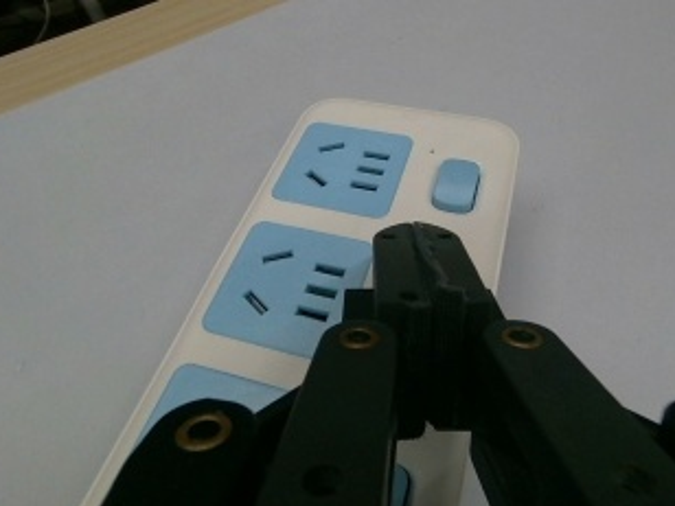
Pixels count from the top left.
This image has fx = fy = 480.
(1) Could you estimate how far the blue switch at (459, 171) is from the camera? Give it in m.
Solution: 0.134 m.
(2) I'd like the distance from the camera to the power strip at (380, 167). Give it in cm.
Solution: 13.8 cm.
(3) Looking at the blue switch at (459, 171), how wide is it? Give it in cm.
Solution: 1.1 cm.
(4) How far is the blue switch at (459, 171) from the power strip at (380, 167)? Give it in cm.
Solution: 2.3 cm.
